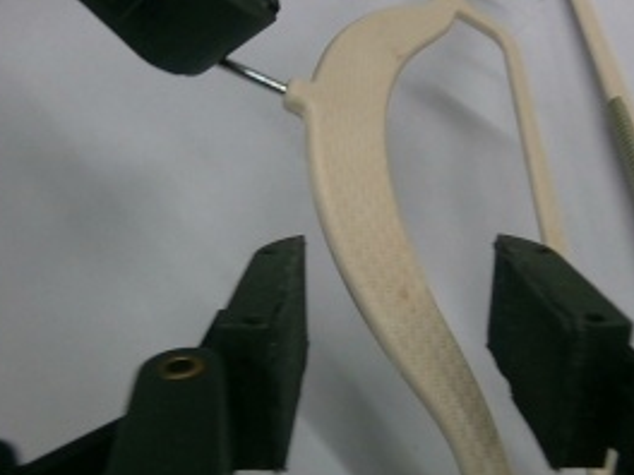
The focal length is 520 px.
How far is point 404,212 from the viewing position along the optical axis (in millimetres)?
167

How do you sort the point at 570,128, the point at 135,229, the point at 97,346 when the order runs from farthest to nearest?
the point at 570,128 > the point at 135,229 > the point at 97,346

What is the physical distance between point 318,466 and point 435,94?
0.146m

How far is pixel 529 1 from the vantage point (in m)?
0.247

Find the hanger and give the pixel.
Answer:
(378, 236)

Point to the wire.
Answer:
(255, 73)

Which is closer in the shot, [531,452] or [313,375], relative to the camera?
[531,452]

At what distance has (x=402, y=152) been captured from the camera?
185mm

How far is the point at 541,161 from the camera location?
0.593 ft

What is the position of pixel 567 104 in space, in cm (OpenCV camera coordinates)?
(10.0, -5.3, 20.1)

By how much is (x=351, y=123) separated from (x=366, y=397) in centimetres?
6.8

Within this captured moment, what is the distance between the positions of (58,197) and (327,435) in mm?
115

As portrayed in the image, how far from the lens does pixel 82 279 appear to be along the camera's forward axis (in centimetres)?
15.5

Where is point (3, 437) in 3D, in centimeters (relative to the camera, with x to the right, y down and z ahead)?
(-7.4, 4.8, 12.9)

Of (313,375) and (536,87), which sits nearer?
(313,375)

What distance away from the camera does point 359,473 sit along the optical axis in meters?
0.121

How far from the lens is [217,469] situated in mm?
52

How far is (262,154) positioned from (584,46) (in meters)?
0.155

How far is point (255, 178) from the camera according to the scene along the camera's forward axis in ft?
0.586
